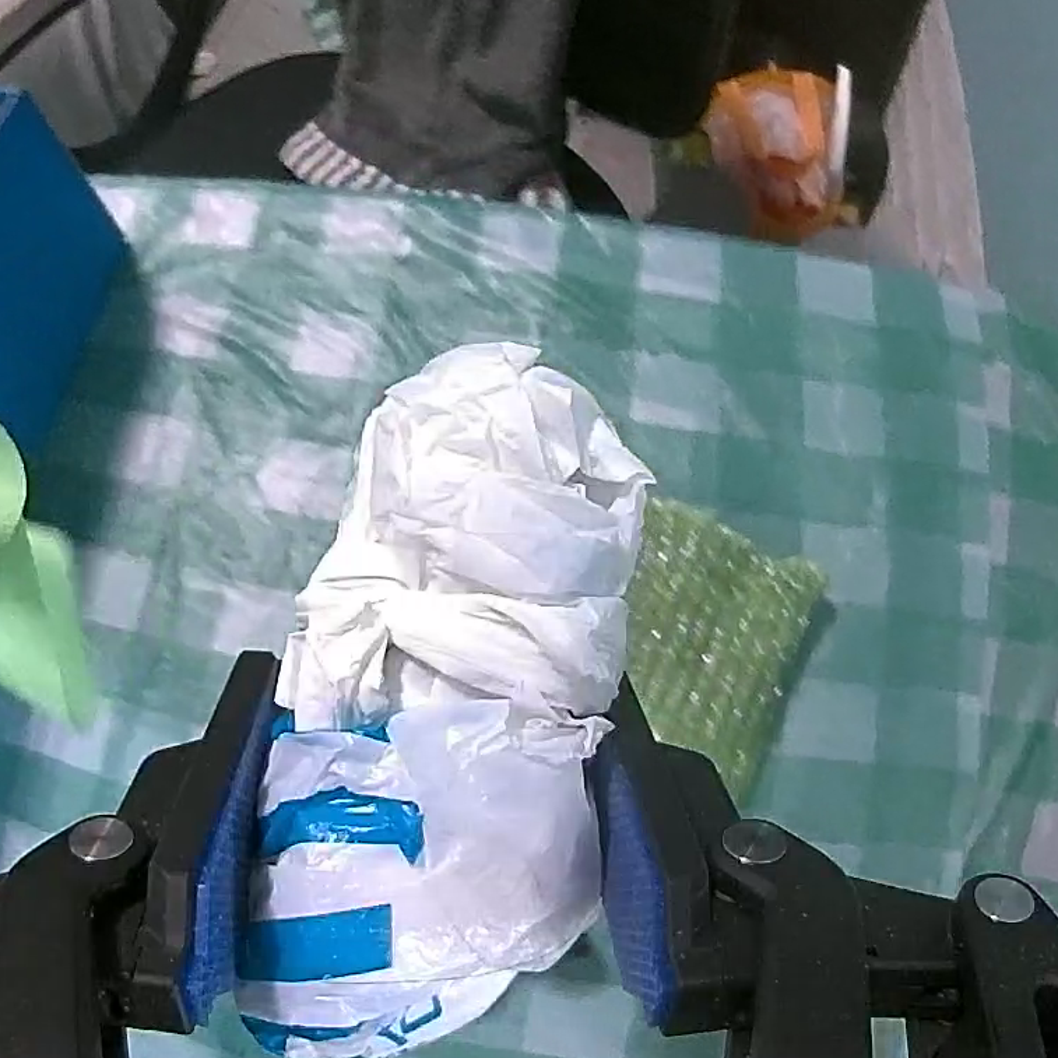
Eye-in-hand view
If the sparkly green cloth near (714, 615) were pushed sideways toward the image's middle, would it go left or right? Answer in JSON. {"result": "left"}
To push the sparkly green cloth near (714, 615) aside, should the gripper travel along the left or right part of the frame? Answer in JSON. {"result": "right"}
